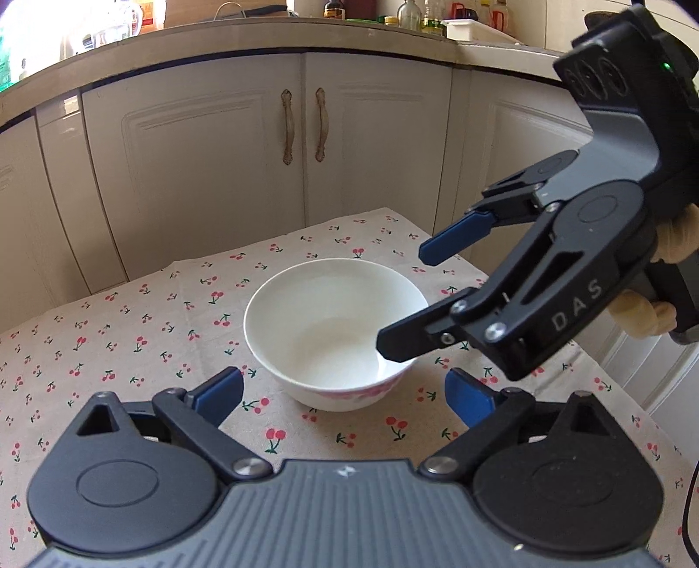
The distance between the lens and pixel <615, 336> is 47.7 cm.
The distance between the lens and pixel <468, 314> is 10.4 cm.
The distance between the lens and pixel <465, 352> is 23.0 cm.
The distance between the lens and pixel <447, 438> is 17.7 cm.
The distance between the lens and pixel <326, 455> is 17.3 cm.
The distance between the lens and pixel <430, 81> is 59.6 cm.
